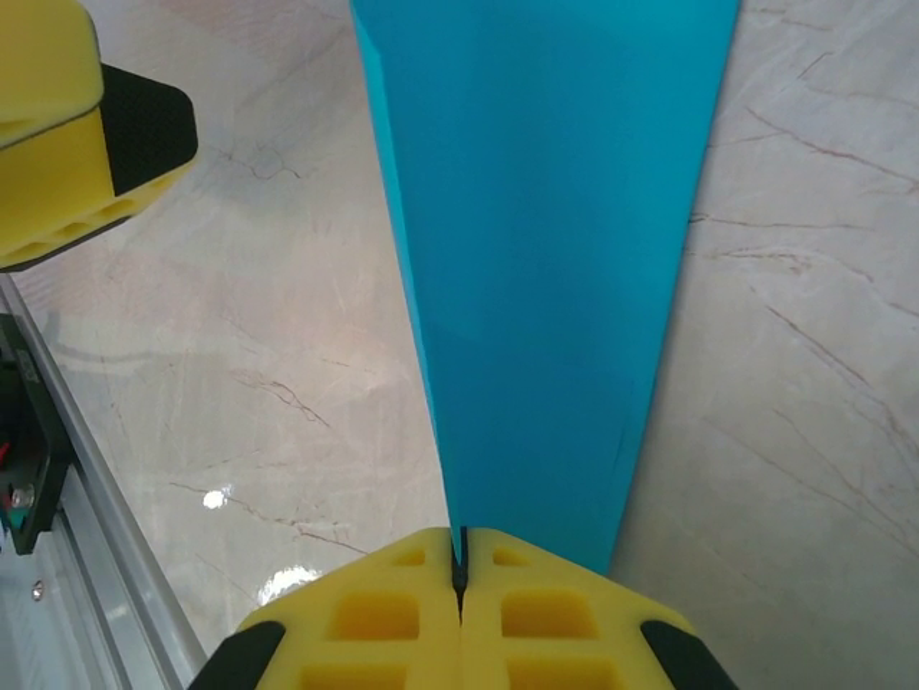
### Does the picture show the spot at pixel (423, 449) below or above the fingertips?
above

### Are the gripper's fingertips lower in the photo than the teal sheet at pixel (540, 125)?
yes

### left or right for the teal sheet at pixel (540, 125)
right

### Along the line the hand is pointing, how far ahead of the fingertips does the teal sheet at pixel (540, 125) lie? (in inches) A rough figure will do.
2

